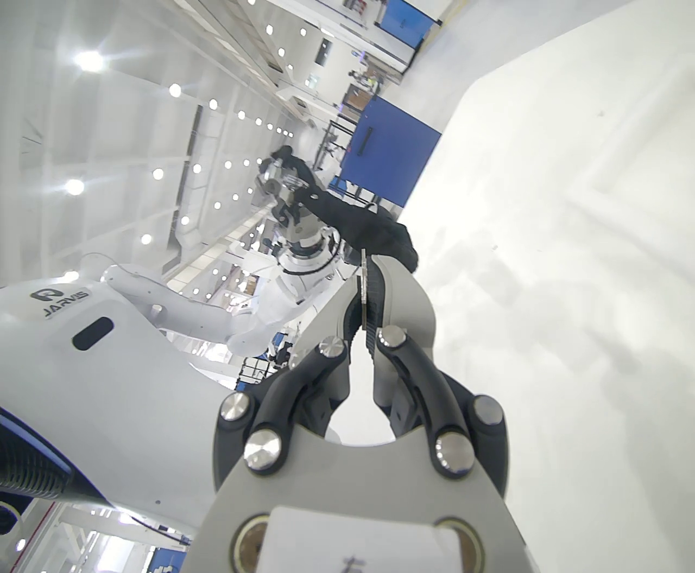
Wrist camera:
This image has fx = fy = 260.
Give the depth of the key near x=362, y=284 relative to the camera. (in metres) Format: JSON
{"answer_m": 0.117}
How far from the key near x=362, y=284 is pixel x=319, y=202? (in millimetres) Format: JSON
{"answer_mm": 196}
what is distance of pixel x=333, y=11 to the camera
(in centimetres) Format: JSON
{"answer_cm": 408.7}
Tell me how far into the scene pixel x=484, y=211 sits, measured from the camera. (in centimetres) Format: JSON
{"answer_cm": 44.2}
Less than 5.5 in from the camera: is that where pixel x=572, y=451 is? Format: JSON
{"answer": false}
